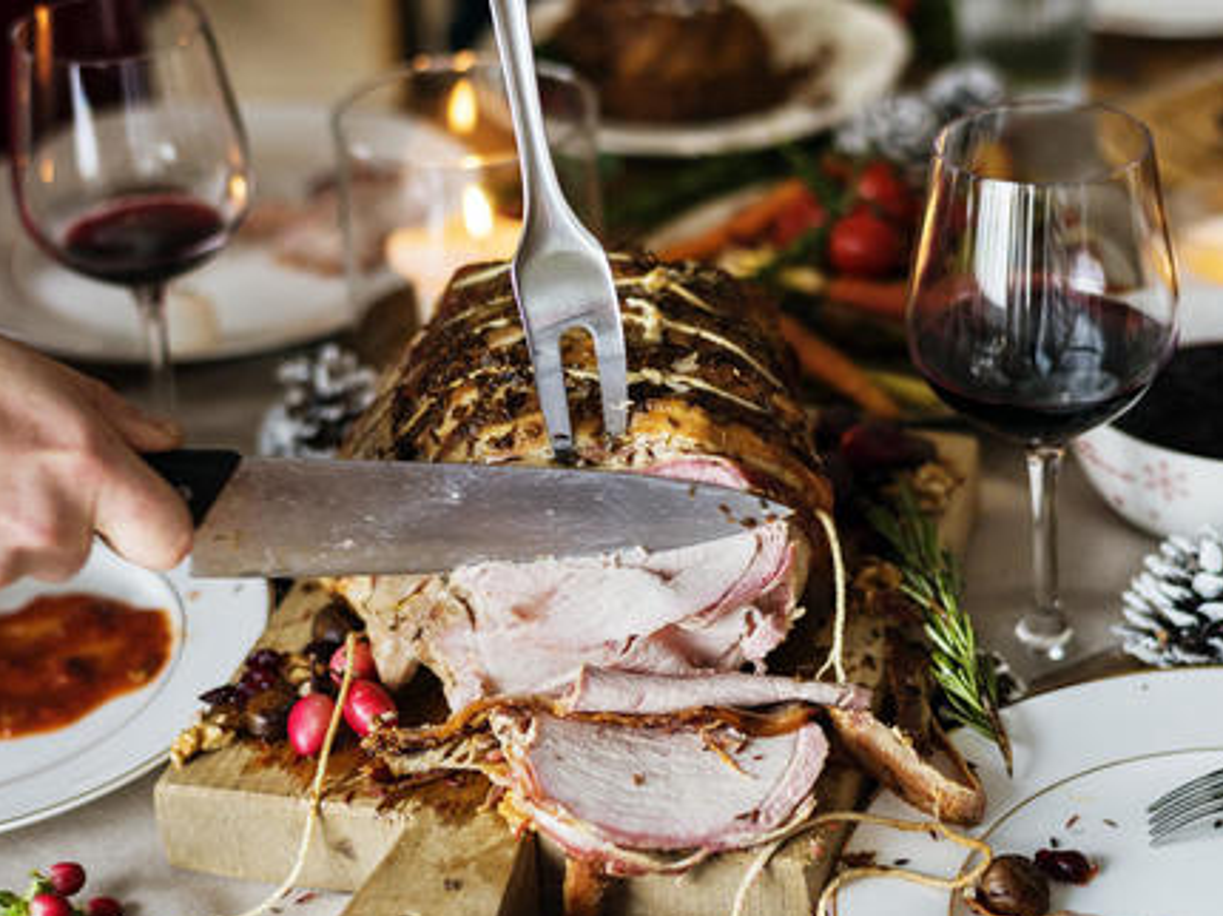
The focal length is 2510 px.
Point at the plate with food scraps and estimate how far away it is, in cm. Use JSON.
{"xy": [200, 302], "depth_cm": 121.4}
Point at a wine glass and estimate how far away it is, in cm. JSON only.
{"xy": [1045, 291], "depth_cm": 88.1}
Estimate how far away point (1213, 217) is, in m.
1.190
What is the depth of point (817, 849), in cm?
84.6
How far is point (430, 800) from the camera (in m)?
0.876
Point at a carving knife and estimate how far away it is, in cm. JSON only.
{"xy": [430, 513], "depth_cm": 87.6}
